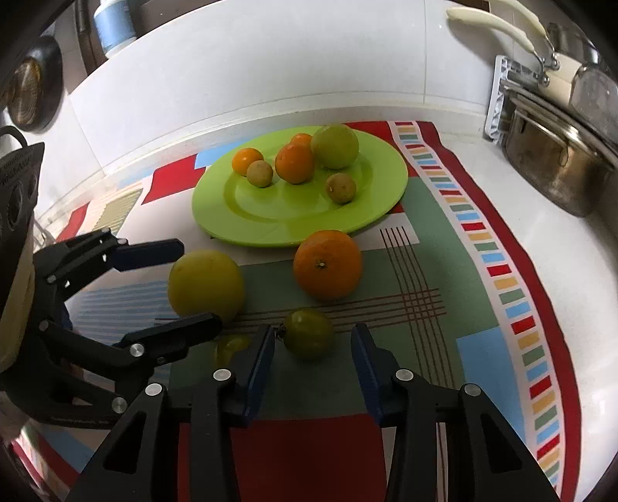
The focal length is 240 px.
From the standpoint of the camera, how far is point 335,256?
0.425 ft

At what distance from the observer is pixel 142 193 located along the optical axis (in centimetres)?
29.3

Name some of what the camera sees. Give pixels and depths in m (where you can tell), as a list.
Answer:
- soap bottle (114, 23)
- large yellow fruit (206, 284): 0.123 m
- green plate (270, 224): 0.187 m
- small green fruit (308, 334): 0.118 m
- white tiled wall (251, 69): 0.236 m

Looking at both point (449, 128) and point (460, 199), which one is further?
point (449, 128)

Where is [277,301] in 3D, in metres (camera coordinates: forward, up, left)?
(0.156, -0.024, 0.023)

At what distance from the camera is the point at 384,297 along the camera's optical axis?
0.149 m

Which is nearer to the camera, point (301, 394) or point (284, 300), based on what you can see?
point (301, 394)

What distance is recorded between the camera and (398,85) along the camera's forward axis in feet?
0.856

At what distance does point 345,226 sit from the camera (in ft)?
0.546

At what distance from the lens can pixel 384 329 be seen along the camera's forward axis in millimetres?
136

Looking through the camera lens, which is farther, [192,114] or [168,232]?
[192,114]

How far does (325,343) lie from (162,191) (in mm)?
311

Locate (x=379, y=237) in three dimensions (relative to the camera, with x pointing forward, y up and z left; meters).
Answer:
(0.181, 0.022, -0.052)

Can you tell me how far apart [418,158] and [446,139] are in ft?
0.341

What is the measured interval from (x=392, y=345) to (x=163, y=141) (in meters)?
0.421

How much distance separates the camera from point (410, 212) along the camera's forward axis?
19.4 cm

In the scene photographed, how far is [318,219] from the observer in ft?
0.606

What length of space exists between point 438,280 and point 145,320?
23.0cm
